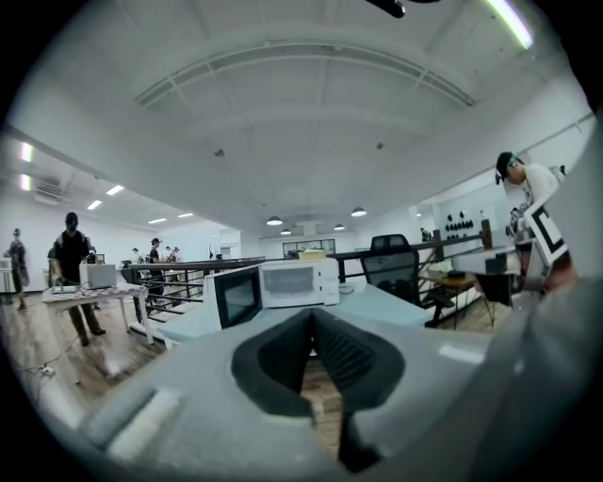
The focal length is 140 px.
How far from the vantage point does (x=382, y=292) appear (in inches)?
34.43

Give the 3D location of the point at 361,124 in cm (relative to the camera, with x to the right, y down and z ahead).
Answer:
(108.6, -227.6, 230.2)

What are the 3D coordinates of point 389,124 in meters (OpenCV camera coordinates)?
(1.668, -2.301, 2.184)

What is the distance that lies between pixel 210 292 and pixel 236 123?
3.095 m

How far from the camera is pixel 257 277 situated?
0.779 m

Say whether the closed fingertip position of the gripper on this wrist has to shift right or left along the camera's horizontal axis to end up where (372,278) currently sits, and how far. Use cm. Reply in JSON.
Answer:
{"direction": "right", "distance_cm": 56.8}

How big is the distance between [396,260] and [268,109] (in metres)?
3.027

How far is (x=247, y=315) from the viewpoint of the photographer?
585mm

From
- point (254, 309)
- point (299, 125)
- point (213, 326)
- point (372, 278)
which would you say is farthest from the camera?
point (299, 125)

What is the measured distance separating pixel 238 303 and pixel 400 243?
1327 millimetres

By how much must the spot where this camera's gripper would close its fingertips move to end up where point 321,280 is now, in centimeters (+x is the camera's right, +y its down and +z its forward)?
(7.5, 17.8, 66.2)

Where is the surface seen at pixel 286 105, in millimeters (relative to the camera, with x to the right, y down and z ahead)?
(-351, -2346, 1970)

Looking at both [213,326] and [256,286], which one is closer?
[213,326]

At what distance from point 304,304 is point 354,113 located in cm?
315.7

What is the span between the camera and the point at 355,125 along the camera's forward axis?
7.685 feet

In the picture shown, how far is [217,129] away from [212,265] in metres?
2.648

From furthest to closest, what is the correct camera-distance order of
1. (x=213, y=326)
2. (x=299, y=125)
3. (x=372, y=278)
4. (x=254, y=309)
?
(x=299, y=125) > (x=372, y=278) > (x=254, y=309) > (x=213, y=326)

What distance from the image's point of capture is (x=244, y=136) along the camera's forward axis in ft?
7.934

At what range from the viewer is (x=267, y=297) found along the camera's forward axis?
789 millimetres

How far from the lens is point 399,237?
1193 mm

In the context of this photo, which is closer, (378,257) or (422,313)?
(422,313)

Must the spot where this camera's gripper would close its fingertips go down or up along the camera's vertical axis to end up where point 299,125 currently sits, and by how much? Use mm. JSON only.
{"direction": "up", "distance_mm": 2290}

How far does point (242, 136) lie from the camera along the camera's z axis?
242.9 centimetres

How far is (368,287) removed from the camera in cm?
104.5

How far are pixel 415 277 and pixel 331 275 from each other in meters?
0.857

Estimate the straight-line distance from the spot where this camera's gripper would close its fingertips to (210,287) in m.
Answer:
0.434

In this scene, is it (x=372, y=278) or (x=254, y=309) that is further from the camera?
(x=372, y=278)
